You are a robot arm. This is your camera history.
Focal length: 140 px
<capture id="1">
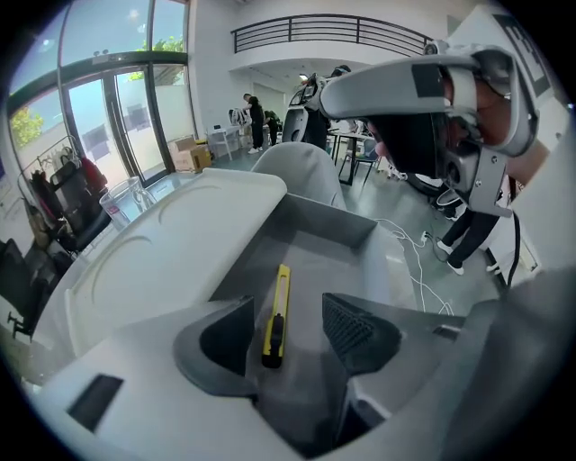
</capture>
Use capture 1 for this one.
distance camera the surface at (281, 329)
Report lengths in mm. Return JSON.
{"value_mm": 99}

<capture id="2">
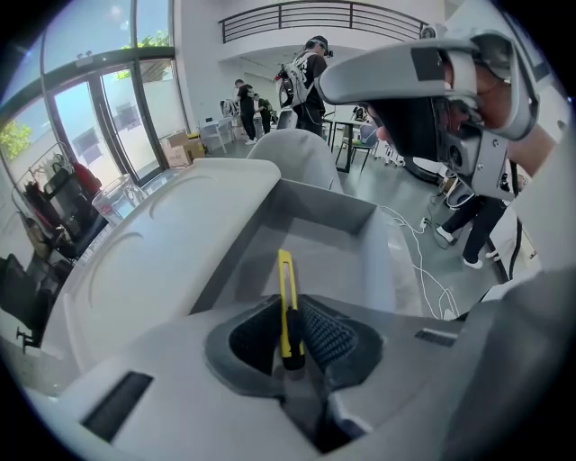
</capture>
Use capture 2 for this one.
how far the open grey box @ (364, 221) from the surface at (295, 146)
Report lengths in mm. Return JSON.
{"value_mm": 389}

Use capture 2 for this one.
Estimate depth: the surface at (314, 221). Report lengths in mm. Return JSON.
{"value_mm": 187}

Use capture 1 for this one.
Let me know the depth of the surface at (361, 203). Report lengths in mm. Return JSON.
{"value_mm": 1601}

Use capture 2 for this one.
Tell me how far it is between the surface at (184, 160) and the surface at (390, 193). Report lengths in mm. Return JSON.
{"value_mm": 3390}

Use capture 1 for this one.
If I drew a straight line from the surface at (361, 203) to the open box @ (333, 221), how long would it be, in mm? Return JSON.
{"value_mm": 1710}

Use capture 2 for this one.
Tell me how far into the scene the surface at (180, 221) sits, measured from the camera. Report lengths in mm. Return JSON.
{"value_mm": 100}

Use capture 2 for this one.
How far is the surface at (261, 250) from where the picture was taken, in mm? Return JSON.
{"value_mm": 154}

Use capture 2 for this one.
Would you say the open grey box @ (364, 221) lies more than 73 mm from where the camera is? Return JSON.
{"value": true}

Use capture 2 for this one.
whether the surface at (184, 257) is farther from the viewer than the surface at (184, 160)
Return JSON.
{"value": false}

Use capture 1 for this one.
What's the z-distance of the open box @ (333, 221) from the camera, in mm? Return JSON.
{"value_mm": 174}

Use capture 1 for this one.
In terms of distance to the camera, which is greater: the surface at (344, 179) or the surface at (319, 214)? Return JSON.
{"value": "surface at (344, 179)"}

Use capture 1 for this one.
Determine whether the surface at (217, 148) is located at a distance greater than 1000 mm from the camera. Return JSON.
{"value": true}

